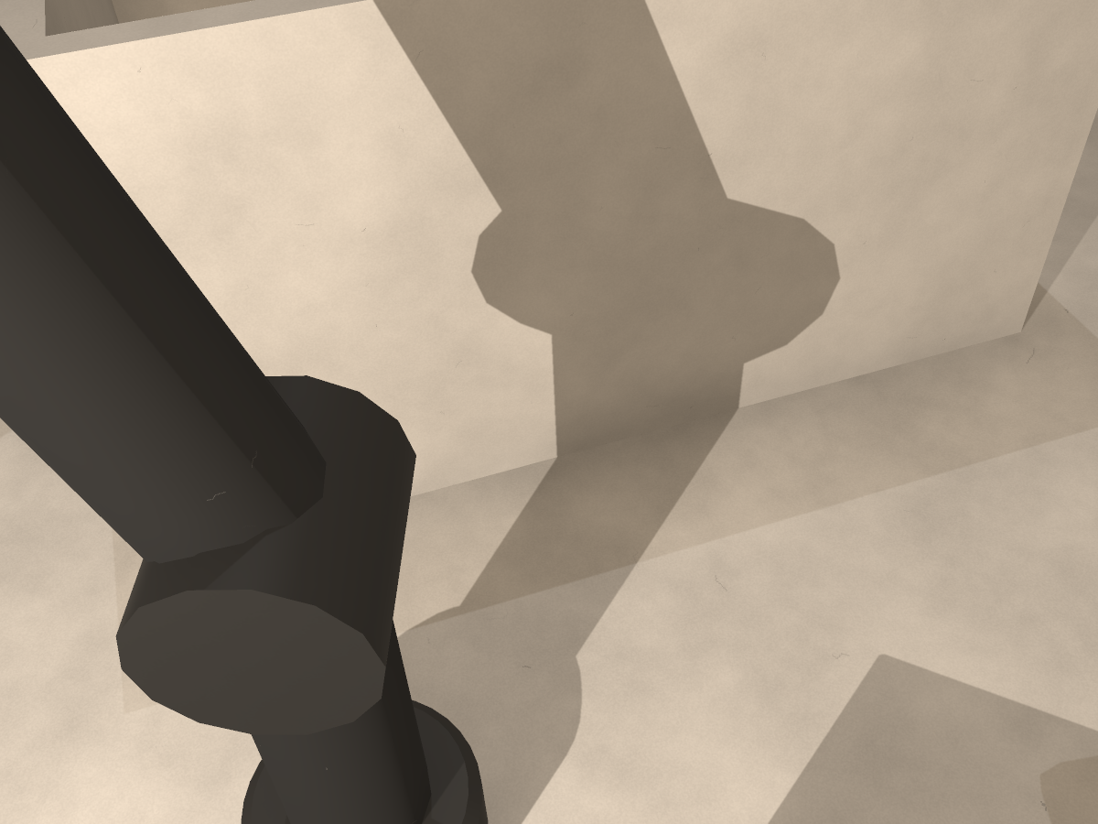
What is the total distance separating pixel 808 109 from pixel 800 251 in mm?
67

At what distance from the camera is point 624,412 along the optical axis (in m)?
0.49

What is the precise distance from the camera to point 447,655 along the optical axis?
425 mm

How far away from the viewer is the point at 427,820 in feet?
1.12

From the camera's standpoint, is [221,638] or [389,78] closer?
[221,638]

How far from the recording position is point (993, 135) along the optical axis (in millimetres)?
452

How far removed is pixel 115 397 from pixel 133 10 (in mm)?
463

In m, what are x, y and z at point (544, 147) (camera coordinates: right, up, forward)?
(-0.001, 0.092, 0.387)

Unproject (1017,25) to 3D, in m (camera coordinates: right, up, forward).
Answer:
(0.177, 0.146, 0.418)

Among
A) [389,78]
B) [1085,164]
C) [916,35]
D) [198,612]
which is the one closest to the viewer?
[198,612]

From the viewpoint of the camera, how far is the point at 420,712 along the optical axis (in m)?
0.37

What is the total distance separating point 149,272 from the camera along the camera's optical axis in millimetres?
202

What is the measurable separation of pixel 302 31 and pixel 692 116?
142 mm

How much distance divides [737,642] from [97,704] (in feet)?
0.80

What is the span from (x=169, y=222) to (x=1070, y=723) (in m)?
0.36

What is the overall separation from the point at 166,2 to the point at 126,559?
0.31m

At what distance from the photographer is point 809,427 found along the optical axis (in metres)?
0.51

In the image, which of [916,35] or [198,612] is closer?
[198,612]

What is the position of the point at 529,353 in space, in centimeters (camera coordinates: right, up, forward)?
(-0.8, 2.4, 45.0)

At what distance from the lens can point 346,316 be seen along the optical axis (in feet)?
1.34

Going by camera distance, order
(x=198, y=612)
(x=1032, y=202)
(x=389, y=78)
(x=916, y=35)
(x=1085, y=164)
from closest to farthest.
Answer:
(x=198, y=612) → (x=389, y=78) → (x=916, y=35) → (x=1032, y=202) → (x=1085, y=164)

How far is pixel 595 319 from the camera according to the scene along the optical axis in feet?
1.47

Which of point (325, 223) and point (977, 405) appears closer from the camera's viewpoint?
point (325, 223)
